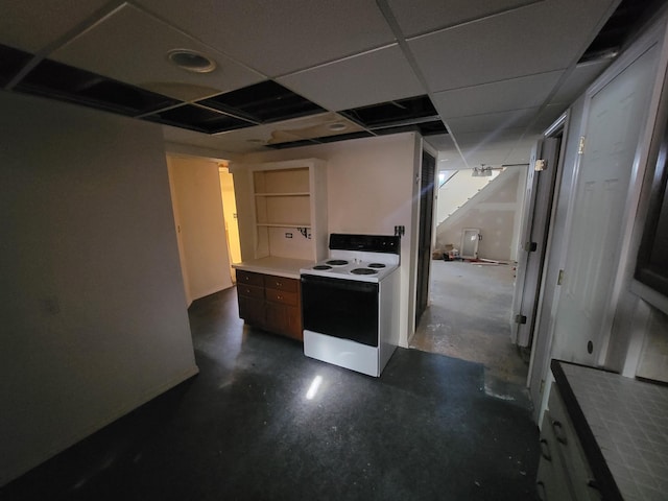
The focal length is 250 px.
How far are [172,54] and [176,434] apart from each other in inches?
90.0

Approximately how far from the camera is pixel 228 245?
4.90m

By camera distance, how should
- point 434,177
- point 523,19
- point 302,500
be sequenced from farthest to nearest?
point 434,177
point 302,500
point 523,19

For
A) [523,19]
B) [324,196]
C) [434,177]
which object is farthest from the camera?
[434,177]

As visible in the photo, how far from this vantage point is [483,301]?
4.07 metres

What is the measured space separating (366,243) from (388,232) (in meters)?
0.26

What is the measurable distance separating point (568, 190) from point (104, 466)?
340 centimetres

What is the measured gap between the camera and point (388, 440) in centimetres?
172

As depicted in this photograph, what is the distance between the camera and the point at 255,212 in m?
3.23

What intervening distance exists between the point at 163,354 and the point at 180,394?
0.37 meters

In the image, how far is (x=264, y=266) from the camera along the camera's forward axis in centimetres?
288

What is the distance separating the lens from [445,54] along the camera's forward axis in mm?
1084

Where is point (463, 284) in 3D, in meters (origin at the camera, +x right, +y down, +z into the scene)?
(2.49, 0.65, 4.89)

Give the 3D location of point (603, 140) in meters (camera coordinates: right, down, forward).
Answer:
(1.31, -0.53, 1.23)

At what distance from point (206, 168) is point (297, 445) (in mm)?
4075

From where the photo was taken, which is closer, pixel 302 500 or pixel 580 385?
pixel 580 385

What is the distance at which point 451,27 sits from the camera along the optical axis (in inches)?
35.8

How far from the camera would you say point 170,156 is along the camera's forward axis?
113 inches

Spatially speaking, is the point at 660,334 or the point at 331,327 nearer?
the point at 660,334

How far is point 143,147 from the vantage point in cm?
193

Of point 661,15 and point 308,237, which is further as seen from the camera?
point 308,237

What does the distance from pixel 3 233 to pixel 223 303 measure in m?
2.85

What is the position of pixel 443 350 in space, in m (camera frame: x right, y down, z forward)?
(1.19, 1.08, 2.77)
